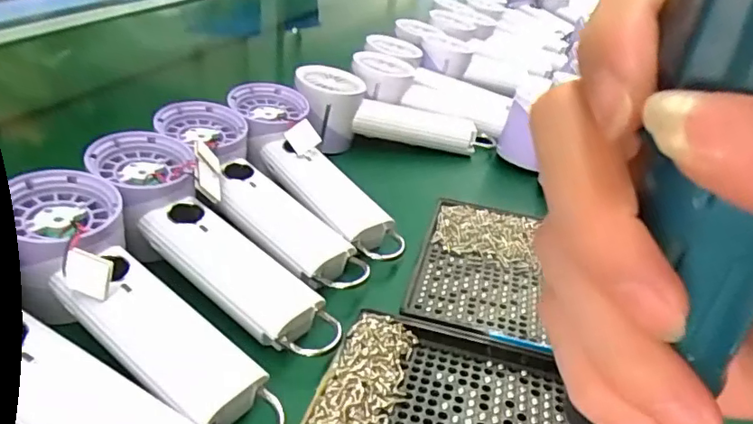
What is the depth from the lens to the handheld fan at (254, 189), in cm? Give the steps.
Opposite edges: (176, 102), (336, 288)
True size across the view ≈ 16.4 cm
Size in the image = sqrt((336 - 176)^2 + (288 - 102)^2) = 245 px
Focal length ≈ 580 px
Depth = focal length * true size / size in the image = 580 * 16.4 / 245 = 38.8 cm
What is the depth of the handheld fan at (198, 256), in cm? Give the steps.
Opposite edges: (107, 135), (305, 356)
True size across the view ≈ 17.5 cm
Size in the image = sqrt((305 - 107)^2 + (356 - 135)^2) = 297 px
Depth = focal length * true size / size in the image = 580 * 17.5 / 297 = 34.2 cm
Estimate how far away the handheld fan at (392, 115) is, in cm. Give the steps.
Opposite edges: (295, 71), (493, 145)
True size across the view ≈ 19.6 cm
Size in the image = sqrt((493 - 295)^2 + (145 - 71)^2) = 211 px
Depth = focal length * true size / size in the image = 580 * 19.6 / 211 = 53.9 cm
